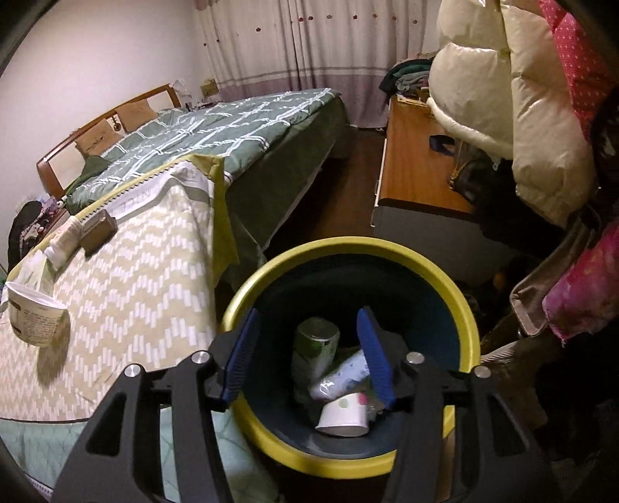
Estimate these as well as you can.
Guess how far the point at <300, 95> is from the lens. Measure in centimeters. Looks like 158.2 centimeters.
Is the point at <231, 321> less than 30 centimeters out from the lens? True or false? True
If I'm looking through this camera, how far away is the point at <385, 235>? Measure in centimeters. Roughly 59.3 centimeters.
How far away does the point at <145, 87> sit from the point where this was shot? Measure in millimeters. I'd say 1802 millimeters.
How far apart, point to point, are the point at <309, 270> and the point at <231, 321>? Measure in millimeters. I'd say 105 millimeters.
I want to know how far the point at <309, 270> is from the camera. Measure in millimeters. 269 millimeters from the camera.
